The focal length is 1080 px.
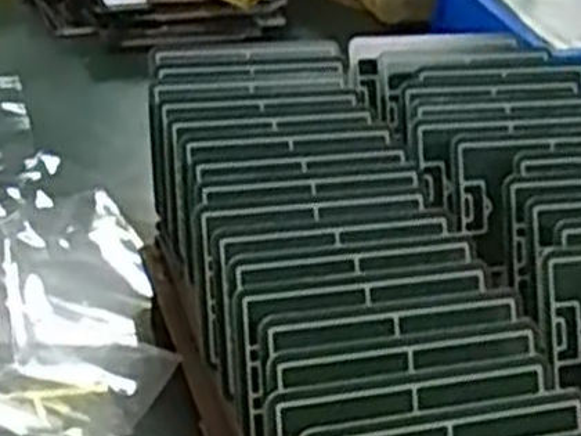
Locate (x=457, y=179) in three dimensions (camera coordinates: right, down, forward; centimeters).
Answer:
(6.1, -1.5, 40.5)

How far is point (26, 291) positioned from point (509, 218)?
20.6cm

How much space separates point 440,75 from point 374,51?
0.120 feet

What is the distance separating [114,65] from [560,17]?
28.7 centimetres

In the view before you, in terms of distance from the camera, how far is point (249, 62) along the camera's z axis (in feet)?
1.430

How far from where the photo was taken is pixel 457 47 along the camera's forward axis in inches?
18.74

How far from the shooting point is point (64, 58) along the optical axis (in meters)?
0.660

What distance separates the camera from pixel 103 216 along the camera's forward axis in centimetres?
53.0

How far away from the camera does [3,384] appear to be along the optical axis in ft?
1.354

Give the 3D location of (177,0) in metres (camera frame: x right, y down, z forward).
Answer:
(-0.070, -0.135, 0.659)

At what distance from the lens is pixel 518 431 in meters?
0.290

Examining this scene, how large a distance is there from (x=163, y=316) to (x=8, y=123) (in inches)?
7.54

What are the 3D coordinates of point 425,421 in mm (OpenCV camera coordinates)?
(34, 52, 286)

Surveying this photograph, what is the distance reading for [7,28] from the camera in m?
0.679

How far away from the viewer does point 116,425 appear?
40.3cm

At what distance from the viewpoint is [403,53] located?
1.523 ft

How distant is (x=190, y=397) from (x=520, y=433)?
0.153 meters

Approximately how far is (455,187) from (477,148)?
1.7 centimetres
